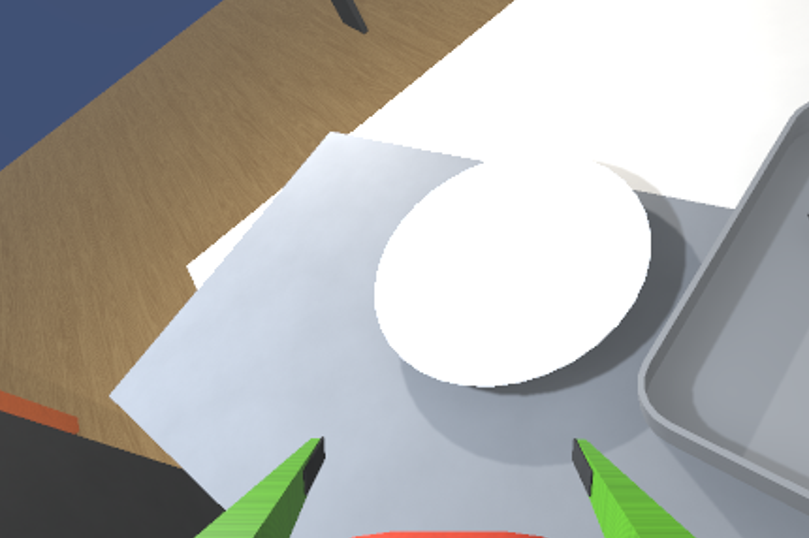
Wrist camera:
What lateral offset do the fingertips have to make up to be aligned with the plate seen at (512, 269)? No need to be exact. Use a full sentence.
The arm's lateral step to align the jaws with the plate seen at (512, 269) is 2 inches to the right.
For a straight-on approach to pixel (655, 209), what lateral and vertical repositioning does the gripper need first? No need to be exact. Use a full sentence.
The in-plane displacement between the gripper axis and pixel (655, 209) amounts to 6 inches to the right and 3 inches up.
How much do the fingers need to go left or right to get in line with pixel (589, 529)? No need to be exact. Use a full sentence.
The left/right displacement of pixel (589, 529) relative to the tool tip is 3 inches to the right.
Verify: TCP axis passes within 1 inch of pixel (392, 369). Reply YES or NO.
NO.
